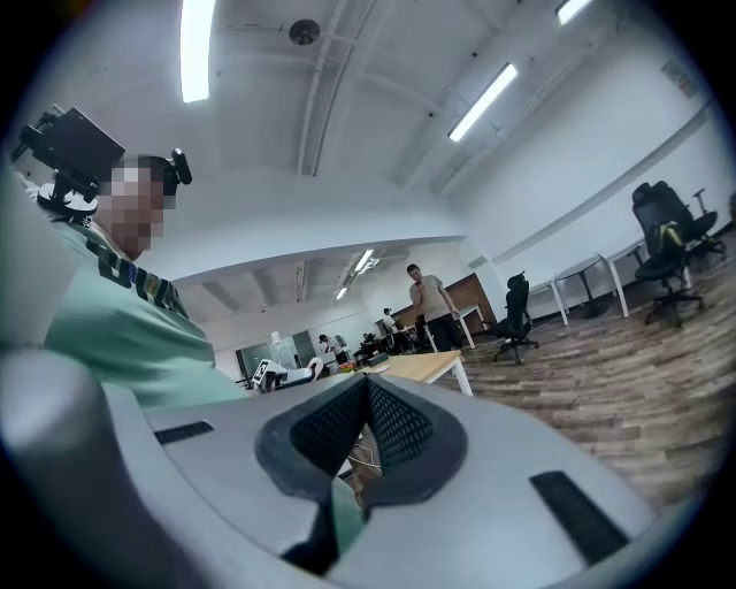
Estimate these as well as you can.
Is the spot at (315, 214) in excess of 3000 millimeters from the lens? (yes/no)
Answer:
no
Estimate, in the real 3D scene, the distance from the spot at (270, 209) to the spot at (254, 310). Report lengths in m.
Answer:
roughly 5.935 meters
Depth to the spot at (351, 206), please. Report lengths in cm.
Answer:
roughly 222.3 centimeters
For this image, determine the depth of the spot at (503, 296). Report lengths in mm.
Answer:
roughly 2892 millimeters
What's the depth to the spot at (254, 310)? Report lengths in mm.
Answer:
roughly 6226 millimeters
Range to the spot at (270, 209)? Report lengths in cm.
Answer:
roughly 177.0 centimeters
